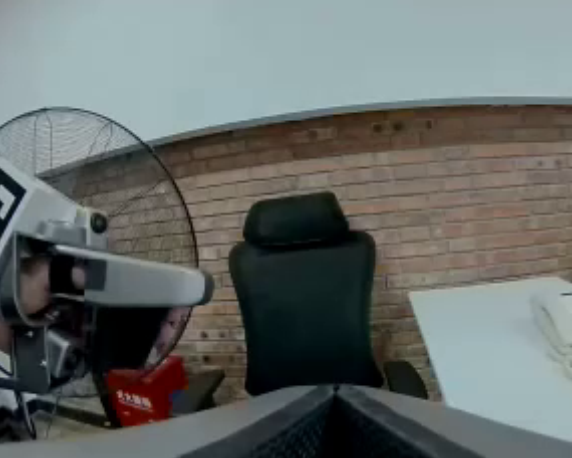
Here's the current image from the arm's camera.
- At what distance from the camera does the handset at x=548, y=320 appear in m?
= 0.513
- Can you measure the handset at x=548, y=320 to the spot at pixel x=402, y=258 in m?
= 0.605
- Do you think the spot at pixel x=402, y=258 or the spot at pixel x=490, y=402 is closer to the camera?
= spot at pixel x=490, y=402
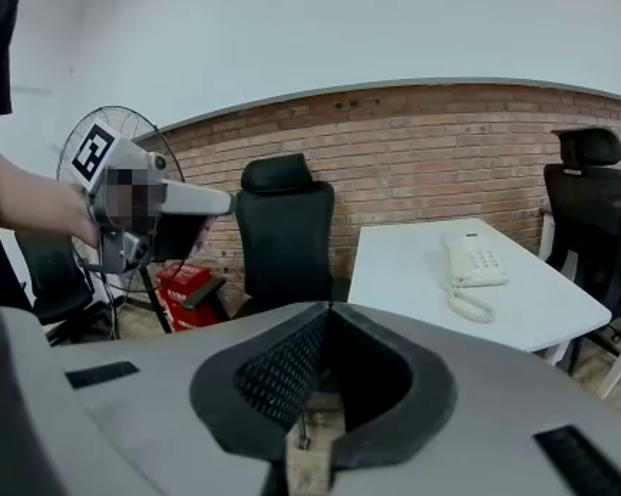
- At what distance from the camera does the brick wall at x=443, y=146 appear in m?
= 0.868
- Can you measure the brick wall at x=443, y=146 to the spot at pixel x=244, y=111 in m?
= 1.093
